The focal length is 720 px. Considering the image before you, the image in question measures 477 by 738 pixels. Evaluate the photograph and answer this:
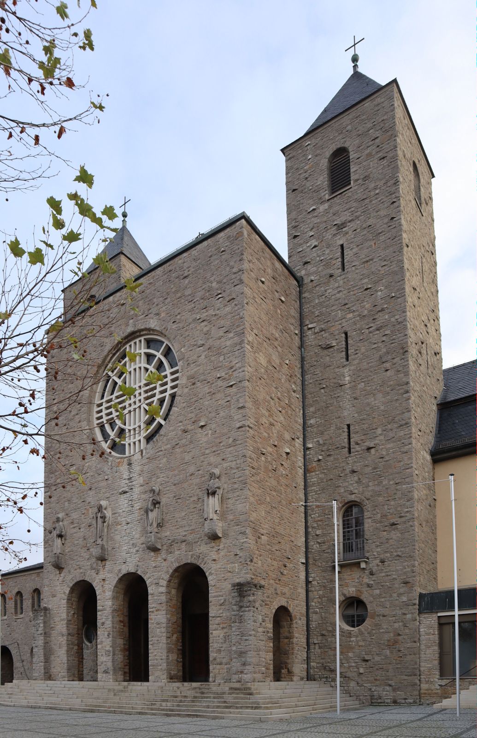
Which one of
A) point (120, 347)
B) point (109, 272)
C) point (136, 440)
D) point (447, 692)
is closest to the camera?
point (109, 272)

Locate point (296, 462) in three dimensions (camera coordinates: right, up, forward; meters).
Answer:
(1.77, -2.85, 21.97)

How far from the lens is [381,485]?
2031 cm

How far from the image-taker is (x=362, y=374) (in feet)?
71.3

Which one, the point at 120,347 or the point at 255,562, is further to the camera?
the point at 120,347

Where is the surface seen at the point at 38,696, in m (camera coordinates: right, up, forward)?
(-5.88, -9.62, 21.17)

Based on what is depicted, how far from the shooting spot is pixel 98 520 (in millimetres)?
22562

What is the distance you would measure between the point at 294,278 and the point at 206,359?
4779mm

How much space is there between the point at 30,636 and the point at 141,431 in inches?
528

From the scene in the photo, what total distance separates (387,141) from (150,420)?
12.5 metres

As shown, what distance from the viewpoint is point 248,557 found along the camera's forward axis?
1856cm

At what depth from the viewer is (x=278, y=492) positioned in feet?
68.0

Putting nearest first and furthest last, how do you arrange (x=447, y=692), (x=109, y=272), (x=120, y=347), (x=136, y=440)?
(x=109, y=272)
(x=447, y=692)
(x=136, y=440)
(x=120, y=347)

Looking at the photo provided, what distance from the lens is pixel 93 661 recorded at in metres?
24.1

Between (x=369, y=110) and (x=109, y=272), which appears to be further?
(x=369, y=110)

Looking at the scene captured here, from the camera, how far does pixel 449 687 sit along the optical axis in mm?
17641

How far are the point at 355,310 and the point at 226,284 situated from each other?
4198 millimetres

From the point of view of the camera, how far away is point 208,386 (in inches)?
832

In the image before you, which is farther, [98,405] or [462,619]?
[98,405]

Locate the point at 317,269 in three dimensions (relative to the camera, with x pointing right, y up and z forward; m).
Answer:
(2.63, 3.31, 23.91)

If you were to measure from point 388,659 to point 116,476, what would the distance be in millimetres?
9738

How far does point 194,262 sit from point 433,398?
8.71 meters

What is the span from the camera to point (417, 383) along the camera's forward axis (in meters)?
21.2
